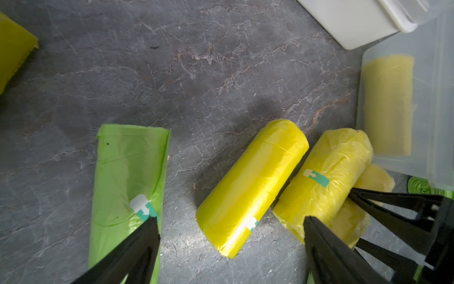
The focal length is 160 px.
(1) Gripper-to-green roll seen at x=131, y=165 alignment offset, please.
Solution: 6.8 cm left, then 2.2 cm up
(2) Approach-axis distance from fingertips to the yellow roll seen at x=229, y=214, please.
Solution: 3.3 cm
(3) Along the direction of approach, how far does the green roll seen at x=131, y=165 lie ahead of the tips?
Solution: 2.9 cm
